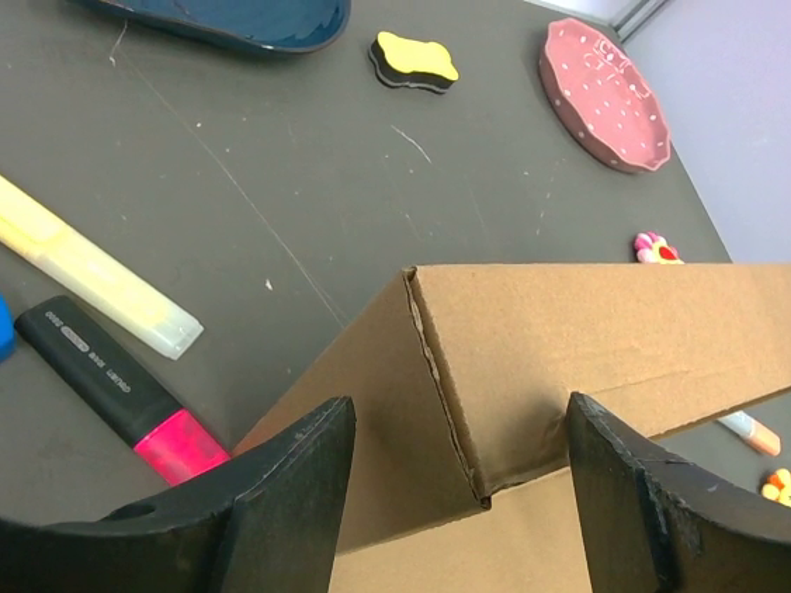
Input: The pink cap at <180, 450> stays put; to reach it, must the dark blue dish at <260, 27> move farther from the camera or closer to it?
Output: closer
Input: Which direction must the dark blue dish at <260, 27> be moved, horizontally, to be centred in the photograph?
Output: right
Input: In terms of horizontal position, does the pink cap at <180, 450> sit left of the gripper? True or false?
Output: true
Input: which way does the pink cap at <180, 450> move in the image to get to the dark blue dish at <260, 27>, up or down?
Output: up
